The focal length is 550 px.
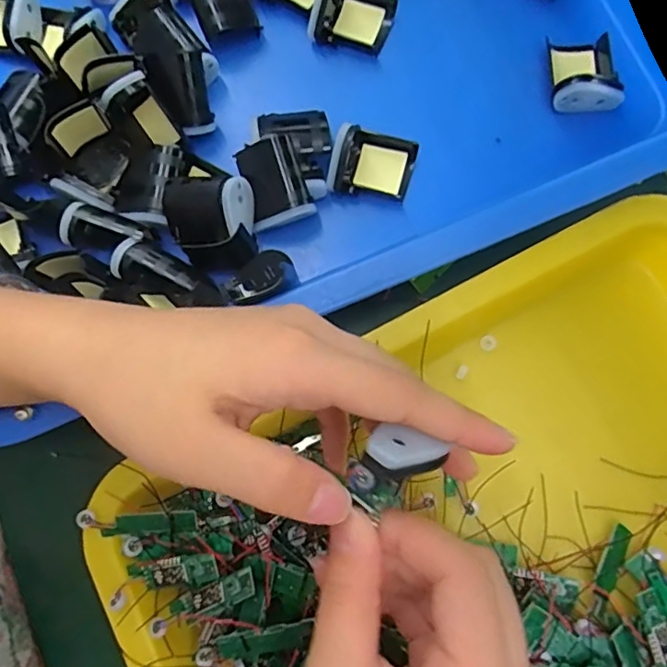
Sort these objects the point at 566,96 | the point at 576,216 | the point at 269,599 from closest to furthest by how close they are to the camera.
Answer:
the point at 269,599
the point at 576,216
the point at 566,96

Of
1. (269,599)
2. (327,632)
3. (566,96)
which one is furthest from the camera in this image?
(566,96)

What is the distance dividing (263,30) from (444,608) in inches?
12.27

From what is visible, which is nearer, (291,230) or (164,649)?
(164,649)

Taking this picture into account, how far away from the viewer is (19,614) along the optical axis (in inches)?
10.42

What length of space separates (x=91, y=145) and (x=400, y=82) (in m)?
0.18

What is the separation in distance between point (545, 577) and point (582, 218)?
0.551 ft

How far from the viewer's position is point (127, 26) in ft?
1.05

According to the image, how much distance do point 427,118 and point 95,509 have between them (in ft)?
0.87

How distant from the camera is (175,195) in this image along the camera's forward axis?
279mm

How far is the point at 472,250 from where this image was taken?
253mm

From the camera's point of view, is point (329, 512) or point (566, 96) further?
point (566, 96)

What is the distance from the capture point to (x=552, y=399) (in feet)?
0.91

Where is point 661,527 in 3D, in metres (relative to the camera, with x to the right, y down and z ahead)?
(0.155, 0.092, 0.259)

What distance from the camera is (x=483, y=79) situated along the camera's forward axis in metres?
0.31

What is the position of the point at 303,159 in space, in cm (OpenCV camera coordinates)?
(-1.6, -9.1, 28.7)

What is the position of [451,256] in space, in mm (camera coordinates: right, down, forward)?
(55, -36, 253)

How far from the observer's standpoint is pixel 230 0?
304 millimetres

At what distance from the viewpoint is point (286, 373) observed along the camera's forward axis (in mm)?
162

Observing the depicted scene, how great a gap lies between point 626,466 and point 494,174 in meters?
0.16

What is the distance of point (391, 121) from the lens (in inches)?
12.04

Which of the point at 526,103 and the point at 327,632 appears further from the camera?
the point at 526,103

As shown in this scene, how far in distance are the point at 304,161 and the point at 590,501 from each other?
0.728 ft
